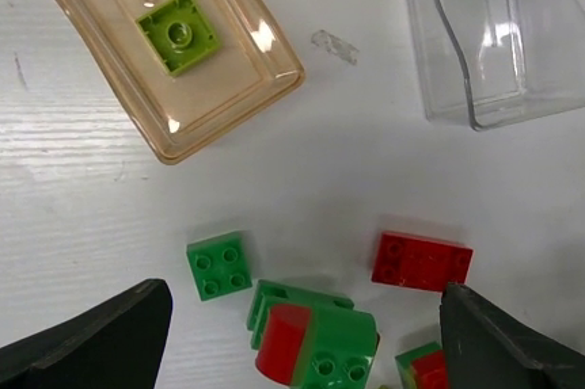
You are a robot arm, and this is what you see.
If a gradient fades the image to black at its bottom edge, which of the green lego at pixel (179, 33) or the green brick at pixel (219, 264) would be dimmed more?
The green brick.
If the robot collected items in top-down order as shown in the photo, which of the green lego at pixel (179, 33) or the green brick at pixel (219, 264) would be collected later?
The green brick.
